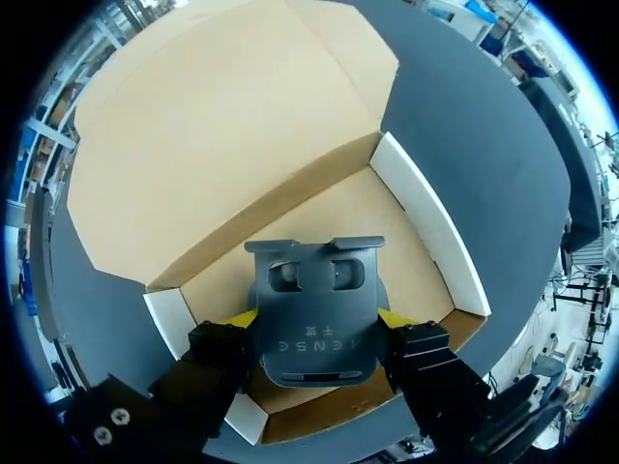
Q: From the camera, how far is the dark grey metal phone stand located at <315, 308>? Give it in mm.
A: about 95 millimeters
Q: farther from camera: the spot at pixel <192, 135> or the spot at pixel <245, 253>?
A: the spot at pixel <245, 253>
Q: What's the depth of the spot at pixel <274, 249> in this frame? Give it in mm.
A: about 94 millimeters
